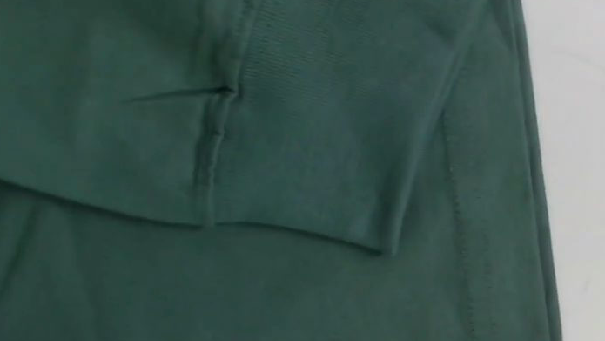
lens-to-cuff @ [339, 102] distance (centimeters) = 23.5
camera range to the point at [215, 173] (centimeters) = 24.1
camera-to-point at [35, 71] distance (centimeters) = 23.9
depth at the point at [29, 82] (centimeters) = 24.0
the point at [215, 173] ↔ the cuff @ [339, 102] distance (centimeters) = 4.3
